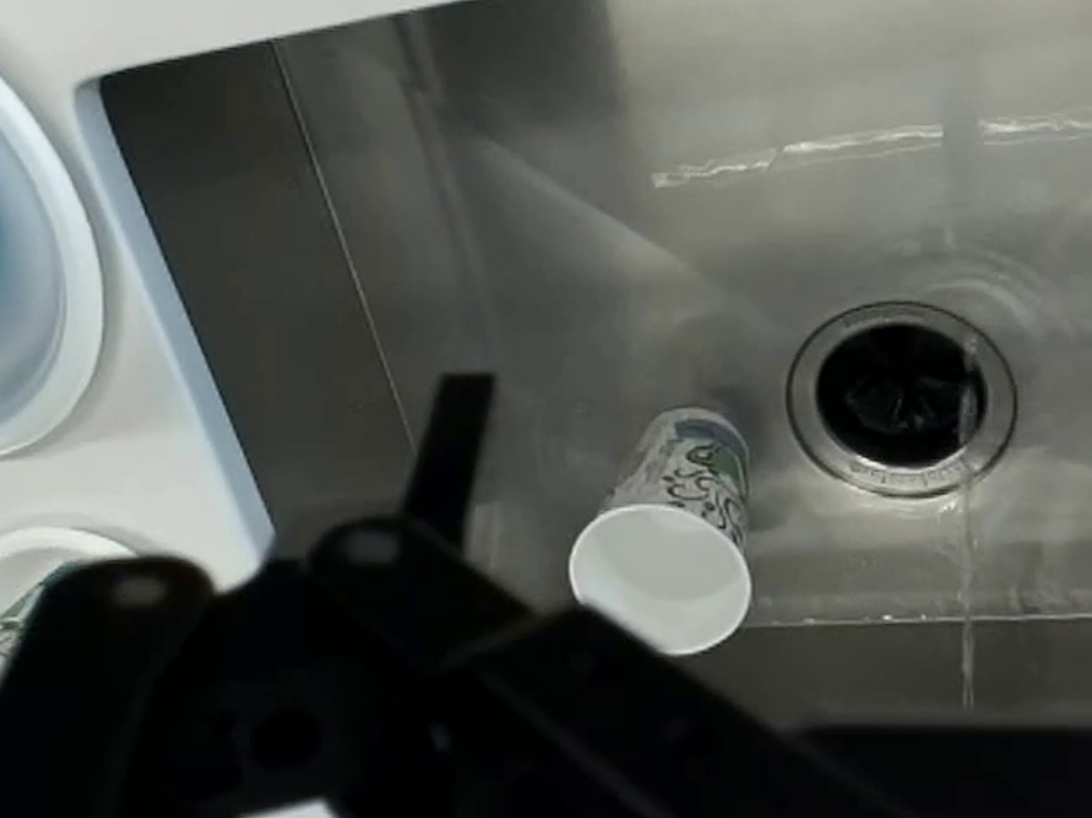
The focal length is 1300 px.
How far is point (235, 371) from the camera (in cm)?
61.2
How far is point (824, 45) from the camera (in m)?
0.598
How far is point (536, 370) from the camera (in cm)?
71.5
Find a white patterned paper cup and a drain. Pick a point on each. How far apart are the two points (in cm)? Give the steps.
White patterned paper cup: at (663, 575), depth ≈ 63.3 cm
Drain: at (898, 389), depth ≈ 67.3 cm
Offset across the image ≈ 15.2 cm
Depth offset = 67.3 − 63.3 = 4.0 cm
Straight-line distance = √(offset across the image² + depth offset²) = √(15.2² + 4.0²) = 15.7 cm
